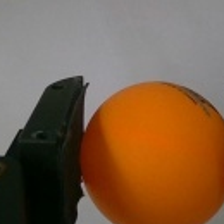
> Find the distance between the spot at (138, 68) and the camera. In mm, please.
That's 236 mm.
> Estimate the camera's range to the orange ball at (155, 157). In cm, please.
7.4 cm or so.
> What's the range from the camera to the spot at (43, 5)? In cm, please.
Looks like 25.7 cm.
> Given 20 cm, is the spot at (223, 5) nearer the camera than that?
No.
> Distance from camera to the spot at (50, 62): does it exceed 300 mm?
No.
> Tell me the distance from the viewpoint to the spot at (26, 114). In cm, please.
I'd say 23.0 cm.
